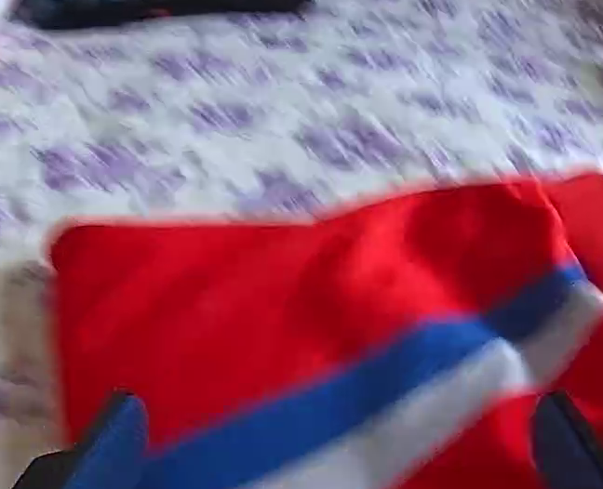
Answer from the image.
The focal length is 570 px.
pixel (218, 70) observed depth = 44.3 centimeters.
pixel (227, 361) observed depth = 17.6 centimeters.
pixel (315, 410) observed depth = 16.2 centimeters.
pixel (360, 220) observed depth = 22.3 centimeters.
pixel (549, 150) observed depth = 38.5 centimeters.
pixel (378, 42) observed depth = 53.8 centimeters.
